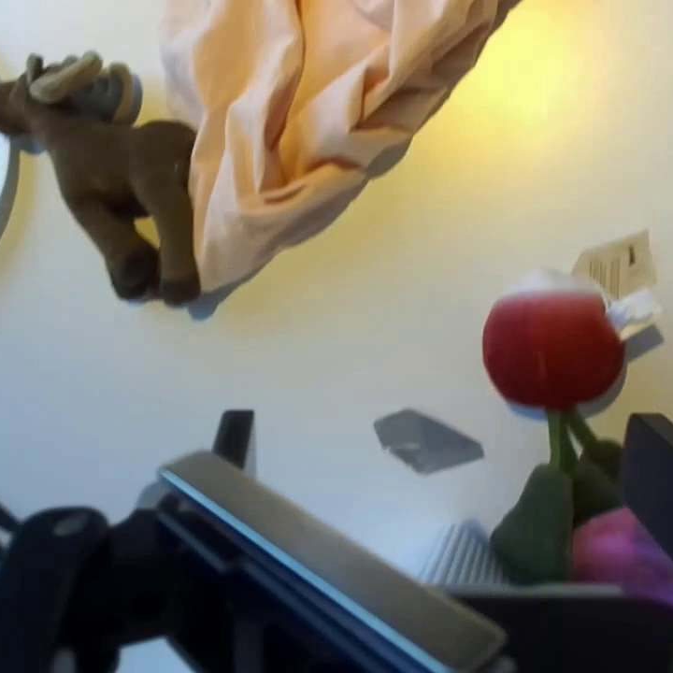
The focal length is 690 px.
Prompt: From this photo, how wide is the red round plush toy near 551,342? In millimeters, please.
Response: 78mm

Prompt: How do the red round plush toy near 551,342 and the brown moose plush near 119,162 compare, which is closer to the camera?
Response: The red round plush toy

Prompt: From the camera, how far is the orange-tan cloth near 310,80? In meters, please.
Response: 0.430m

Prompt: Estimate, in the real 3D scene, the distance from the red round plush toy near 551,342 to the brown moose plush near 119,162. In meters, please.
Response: 0.308m

